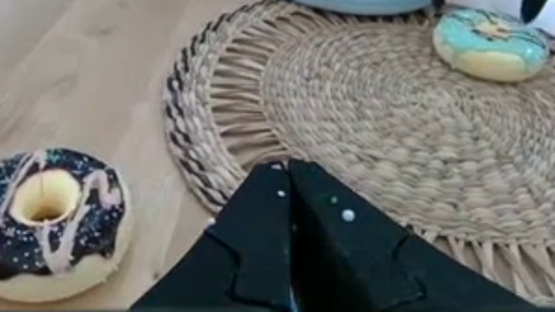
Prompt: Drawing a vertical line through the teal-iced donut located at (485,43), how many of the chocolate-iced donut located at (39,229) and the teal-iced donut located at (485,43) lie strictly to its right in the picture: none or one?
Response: none

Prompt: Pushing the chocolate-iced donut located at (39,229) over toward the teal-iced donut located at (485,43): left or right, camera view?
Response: right

